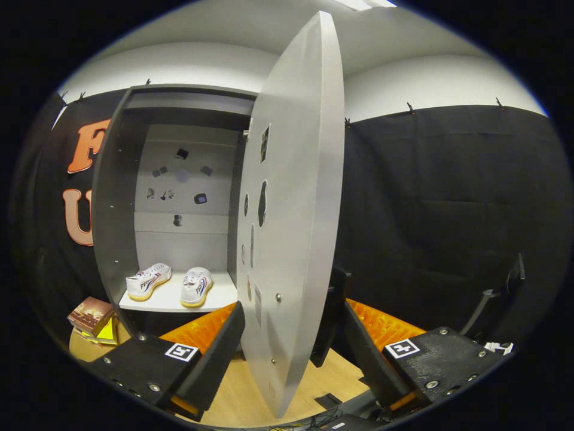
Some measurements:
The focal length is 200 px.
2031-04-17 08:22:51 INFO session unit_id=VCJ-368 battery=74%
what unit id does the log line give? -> VCJ-368
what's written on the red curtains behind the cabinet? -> the curtains are black, not red; the letters f and u show on the left
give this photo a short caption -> gripper at an open shoe cabinet
By how much does the camera's distance to pixel (223,268) exceed its distance to pixel (212,294)? Use mm. Digits only. -> 224
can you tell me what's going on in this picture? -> a fisheye view from a gripper shows its fingers on either side of an open grey cabinet door, with a pair of white sneakers inside the cabinet and black curtains behind.
Work out how far the cabinet shelf @ (168,301) is from the camera's viewpoint. Use mm. Digits only. -> 401
